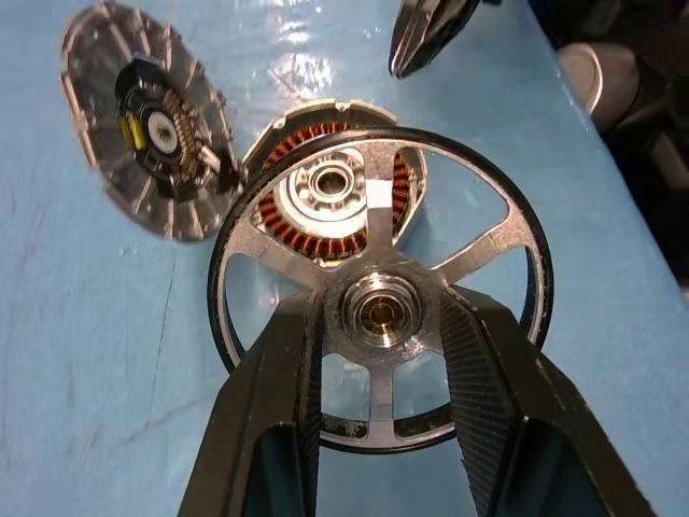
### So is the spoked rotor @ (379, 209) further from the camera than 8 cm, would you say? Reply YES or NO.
YES.

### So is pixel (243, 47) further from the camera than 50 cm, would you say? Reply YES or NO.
NO.

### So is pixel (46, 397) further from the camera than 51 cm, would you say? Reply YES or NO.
NO.

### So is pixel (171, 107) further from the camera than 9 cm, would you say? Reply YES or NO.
YES.

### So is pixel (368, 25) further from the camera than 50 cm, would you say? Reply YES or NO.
NO.

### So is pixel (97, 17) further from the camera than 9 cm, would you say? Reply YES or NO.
YES.

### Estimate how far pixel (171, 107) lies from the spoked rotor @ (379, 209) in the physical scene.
12.1 cm.

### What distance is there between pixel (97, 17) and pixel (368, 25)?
19.1 cm.

